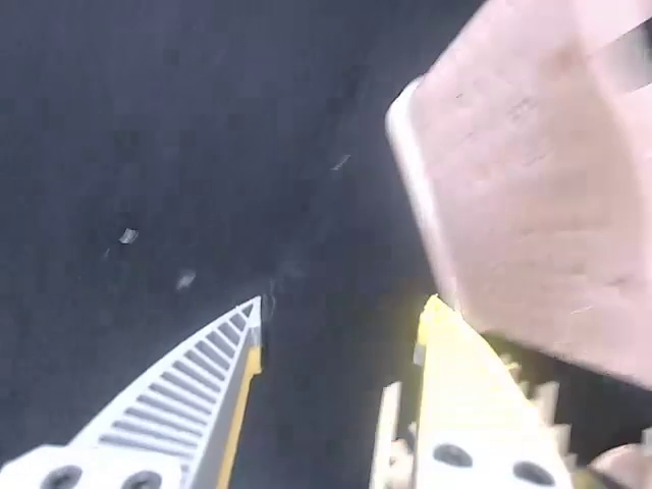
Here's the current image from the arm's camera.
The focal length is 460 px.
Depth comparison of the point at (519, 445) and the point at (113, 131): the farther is the point at (113, 131).
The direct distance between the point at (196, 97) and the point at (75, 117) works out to 62 mm.
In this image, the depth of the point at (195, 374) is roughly 96 mm.
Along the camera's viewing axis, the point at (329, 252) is 254 mm out.
